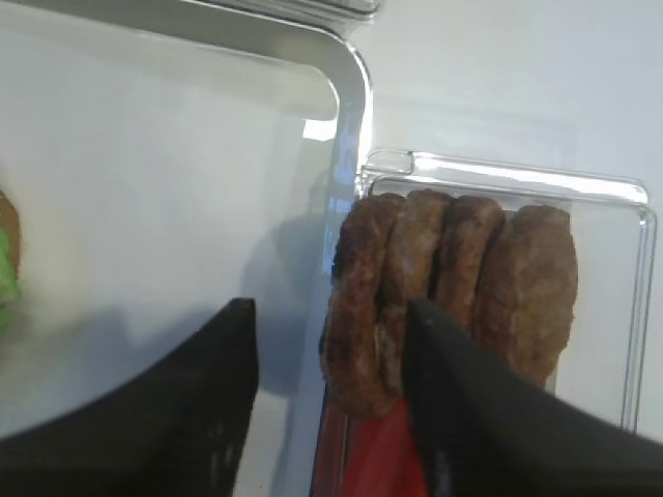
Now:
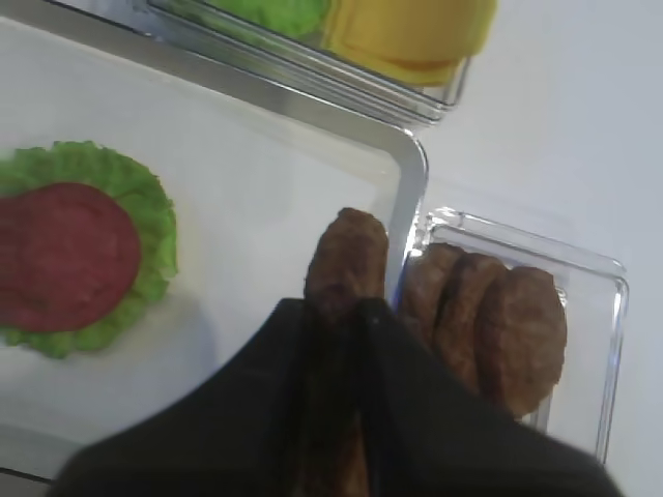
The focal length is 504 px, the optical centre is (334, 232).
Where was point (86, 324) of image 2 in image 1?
out of view
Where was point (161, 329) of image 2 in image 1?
[27, 363]
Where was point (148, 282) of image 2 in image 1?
out of view
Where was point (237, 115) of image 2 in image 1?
[78, 41]
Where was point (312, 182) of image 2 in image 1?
[207, 127]
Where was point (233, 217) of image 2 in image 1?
[100, 195]
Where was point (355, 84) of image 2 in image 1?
out of view
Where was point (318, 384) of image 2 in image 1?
moved
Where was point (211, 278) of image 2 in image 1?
[84, 284]
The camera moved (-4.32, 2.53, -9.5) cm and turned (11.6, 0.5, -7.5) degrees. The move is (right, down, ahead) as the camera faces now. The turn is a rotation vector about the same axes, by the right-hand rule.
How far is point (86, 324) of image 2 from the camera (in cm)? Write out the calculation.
Match in image 1: out of view, so can't triangulate
Depth by eye ≈ 27.2 cm
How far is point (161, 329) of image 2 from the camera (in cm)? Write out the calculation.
Match in image 1: (27, 363)
Lens distortion: small
Without the rotation = (27, 363) rotated by (-11.6, -0.5, 7.5) degrees = (-23, 434)
Shift in x = -23 − 161 = -184 px
Pixels from centre = -23 − 334 = -357 px
Depth = (focal length × move right − pixels from centre × move ahead) ÷ shift = (504 × (-4.32) − (-357) × (-9.5)) ÷ (-184) = (-2177.28 − 3391.5) ÷ (-184) = -5568.78 ÷ (-184) = 30.3 cm
